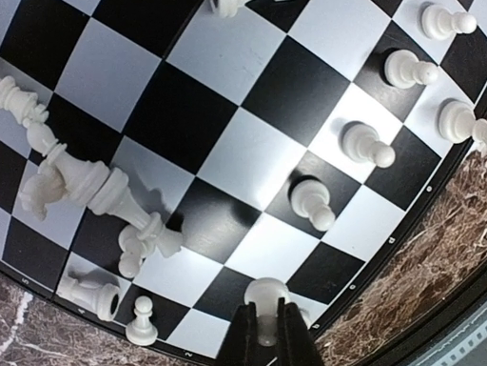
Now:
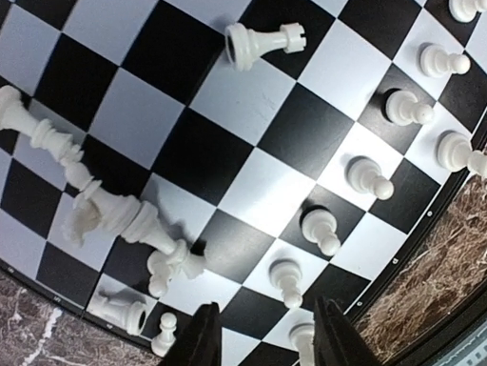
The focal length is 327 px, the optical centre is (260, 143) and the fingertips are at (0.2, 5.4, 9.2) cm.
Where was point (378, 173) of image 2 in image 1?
[376, 139]
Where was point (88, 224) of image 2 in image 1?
[52, 193]
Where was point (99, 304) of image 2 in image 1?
[68, 286]
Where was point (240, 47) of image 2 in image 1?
out of view
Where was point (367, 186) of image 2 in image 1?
[365, 153]
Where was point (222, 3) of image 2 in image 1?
out of view
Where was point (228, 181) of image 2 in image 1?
[209, 146]
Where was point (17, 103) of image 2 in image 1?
out of view
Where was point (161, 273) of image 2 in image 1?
[133, 250]
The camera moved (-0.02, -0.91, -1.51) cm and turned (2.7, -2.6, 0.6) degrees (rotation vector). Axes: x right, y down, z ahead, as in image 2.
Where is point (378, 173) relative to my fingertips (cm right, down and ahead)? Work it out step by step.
In image 1: (376, 139)
Lens distortion: too large to triangulate
Estimated depth ≈ 13.3 cm
Right of the camera ≈ 5.0 cm
Down from the camera ≈ 1.3 cm
Offset = (right, down, depth) − fingertips = (5.0, 1.3, 13.3) − (0.2, 5.4, 9.2) = (4.8, -4.1, 4.1) cm
Between the fingers? no
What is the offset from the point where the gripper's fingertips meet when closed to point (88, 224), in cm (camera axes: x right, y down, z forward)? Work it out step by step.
In image 1: (52, 193)
Lens distortion: too large to triangulate
Estimated depth ≈ 11.7 cm
Right of the camera ≈ -6.9 cm
Down from the camera ≈ 3.3 cm
Offset = (right, down, depth) − fingertips = (-6.9, 3.3, 11.7) − (0.2, 5.4, 9.2) = (-7.1, -2.1, 2.5) cm
Between the fingers? no
